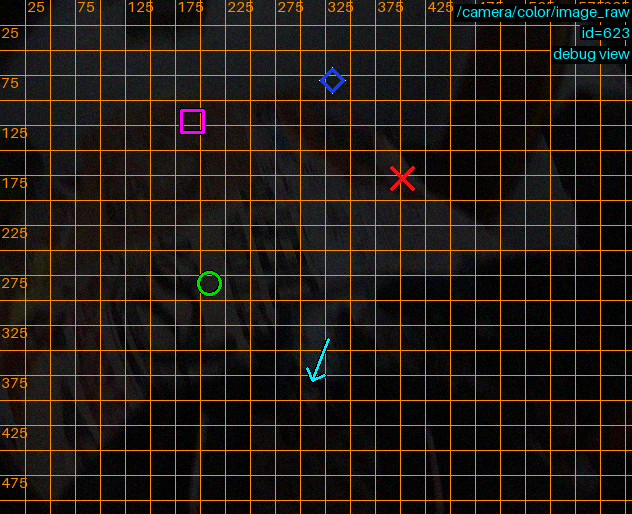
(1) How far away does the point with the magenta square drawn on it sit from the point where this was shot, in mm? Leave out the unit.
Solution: 422
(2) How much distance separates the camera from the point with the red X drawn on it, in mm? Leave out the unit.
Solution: 539
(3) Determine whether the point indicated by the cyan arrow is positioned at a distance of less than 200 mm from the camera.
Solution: yes
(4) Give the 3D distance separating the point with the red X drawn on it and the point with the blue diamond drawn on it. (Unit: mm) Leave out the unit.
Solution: 1075
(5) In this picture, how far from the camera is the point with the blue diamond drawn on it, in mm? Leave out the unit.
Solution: 1181
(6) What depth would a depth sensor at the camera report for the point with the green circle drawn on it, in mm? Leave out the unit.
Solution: 175
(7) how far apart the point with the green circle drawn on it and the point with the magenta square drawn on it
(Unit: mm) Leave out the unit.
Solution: 441
